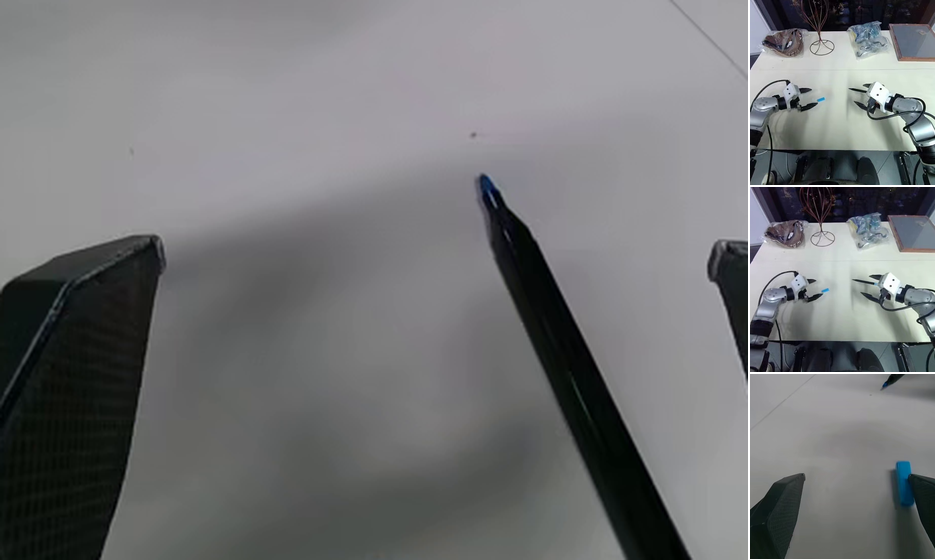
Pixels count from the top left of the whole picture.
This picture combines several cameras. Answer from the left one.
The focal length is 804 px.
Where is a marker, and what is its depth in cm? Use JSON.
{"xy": [583, 396], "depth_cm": 18.8}
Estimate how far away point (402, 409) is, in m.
0.181
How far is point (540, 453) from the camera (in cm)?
18.4
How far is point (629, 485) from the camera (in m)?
0.177
